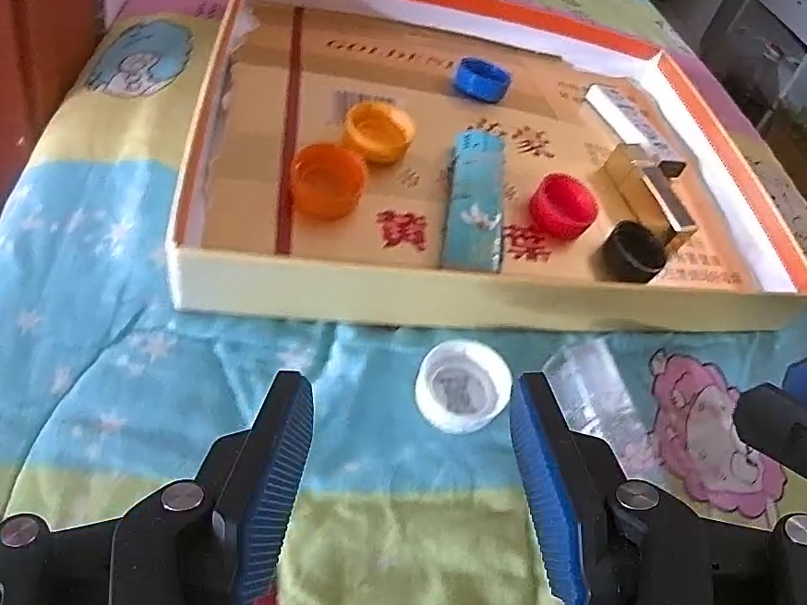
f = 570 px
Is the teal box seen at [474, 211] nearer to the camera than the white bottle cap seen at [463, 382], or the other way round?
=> the white bottle cap
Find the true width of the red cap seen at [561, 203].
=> Around 1.2 inches, I'd say.
